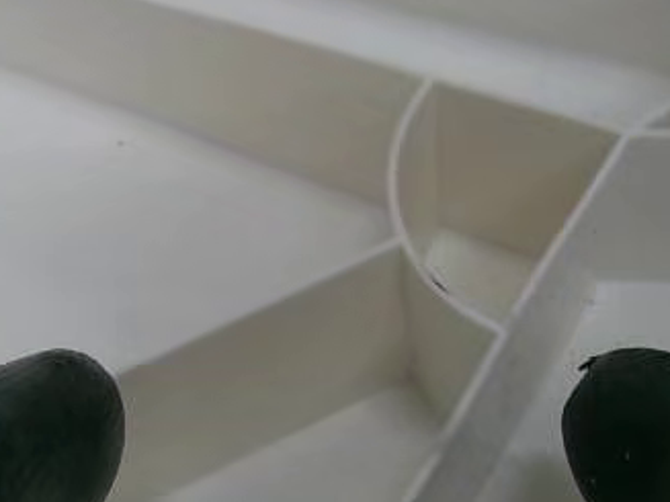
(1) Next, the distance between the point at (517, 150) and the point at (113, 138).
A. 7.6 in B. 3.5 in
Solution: B
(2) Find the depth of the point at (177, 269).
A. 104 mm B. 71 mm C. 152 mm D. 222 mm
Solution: C
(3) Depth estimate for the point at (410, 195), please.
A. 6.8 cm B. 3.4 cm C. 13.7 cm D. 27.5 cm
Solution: C
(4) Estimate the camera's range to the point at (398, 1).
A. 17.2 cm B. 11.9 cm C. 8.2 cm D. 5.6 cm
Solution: A
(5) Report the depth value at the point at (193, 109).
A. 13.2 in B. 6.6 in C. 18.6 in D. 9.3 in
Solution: B
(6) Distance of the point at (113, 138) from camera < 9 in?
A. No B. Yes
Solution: B
